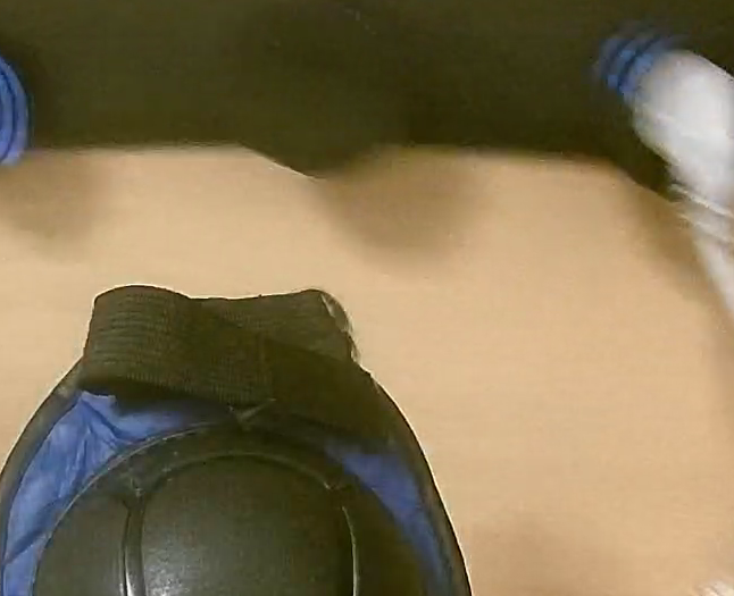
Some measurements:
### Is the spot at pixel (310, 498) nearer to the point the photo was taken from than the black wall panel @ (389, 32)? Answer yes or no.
yes

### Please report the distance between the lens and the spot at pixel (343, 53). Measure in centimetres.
Roughly 26.5 cm.

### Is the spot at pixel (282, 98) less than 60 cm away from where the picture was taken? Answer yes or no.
yes

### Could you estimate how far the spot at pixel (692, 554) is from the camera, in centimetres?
32.6 cm, roughly.

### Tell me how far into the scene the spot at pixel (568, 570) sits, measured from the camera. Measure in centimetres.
I'd say 34.0 cm.

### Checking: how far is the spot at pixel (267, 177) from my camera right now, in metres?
Looks like 0.297 m.

